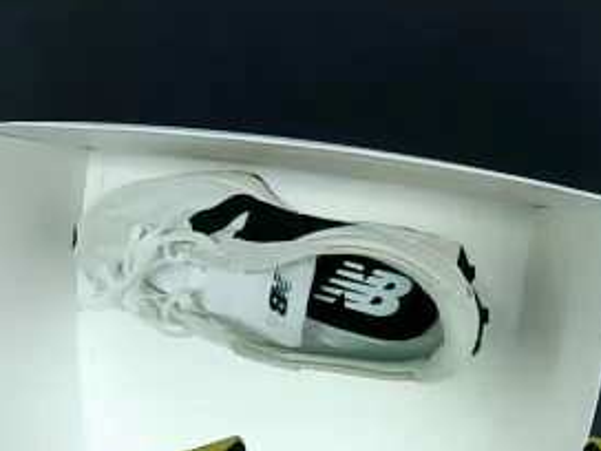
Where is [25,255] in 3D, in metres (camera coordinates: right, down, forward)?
(-0.217, 0.016, 0.317)

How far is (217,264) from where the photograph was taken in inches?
10.35

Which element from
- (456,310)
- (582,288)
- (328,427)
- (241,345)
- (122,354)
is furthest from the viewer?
(122,354)

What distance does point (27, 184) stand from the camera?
0.311 metres

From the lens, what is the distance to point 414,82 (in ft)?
1.048

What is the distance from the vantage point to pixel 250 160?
0.302 metres

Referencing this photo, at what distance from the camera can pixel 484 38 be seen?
0.307 m

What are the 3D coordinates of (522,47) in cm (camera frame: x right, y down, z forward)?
(15.6, -13.7, 30.1)

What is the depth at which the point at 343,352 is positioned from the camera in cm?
27.7

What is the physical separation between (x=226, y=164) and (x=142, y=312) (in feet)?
0.427

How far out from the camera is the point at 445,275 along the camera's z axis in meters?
0.238

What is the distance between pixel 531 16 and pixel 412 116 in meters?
0.124

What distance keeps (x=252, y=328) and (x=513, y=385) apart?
0.599 ft

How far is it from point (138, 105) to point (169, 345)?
0.198 m

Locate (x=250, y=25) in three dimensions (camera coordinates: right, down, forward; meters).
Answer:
(-0.046, -0.157, 0.347)

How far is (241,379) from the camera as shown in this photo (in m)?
0.351

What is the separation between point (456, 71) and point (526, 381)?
222 mm

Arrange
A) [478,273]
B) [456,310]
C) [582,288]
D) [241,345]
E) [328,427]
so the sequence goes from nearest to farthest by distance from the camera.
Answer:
[582,288] → [456,310] → [241,345] → [478,273] → [328,427]

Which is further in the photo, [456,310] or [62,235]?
[62,235]

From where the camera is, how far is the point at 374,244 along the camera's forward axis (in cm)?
24.7

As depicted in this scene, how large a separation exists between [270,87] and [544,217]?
220mm

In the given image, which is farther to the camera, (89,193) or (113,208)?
(89,193)
